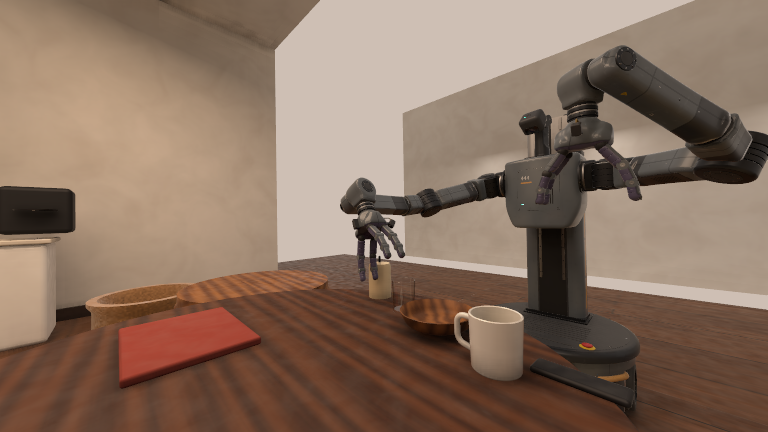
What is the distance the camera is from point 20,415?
37.6 cm

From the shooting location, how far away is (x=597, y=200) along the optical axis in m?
3.239

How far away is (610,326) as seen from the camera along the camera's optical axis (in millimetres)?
1154

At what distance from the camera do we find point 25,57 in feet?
6.558

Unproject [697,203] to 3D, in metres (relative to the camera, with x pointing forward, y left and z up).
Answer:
(2.682, -3.103, 0.124)

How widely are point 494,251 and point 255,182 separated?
344.4cm

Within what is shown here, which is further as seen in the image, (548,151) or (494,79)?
(494,79)

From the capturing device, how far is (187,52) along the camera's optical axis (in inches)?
106.09

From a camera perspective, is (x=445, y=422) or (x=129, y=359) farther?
(x=129, y=359)

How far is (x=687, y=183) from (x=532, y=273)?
277.9 cm

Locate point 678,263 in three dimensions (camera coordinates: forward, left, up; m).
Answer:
(2.775, -3.015, -0.486)

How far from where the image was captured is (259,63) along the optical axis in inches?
125.38

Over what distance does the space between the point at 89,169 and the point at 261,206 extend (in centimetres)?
138.9

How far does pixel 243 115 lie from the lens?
3.049m

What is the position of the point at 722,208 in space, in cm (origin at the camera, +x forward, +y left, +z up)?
(257.2, -321.2, 7.1)

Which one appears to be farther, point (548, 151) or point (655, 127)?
point (655, 127)

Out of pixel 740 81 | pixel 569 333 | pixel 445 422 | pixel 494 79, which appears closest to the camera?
pixel 445 422

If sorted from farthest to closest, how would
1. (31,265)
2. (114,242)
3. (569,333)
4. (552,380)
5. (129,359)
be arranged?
(114,242) → (31,265) → (569,333) → (129,359) → (552,380)

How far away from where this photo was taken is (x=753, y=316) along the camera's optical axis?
1916 millimetres

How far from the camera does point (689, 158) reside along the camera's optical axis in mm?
729

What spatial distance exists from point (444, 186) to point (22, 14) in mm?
4726

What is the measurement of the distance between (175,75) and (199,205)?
4.162 ft

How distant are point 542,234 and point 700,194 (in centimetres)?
274.0
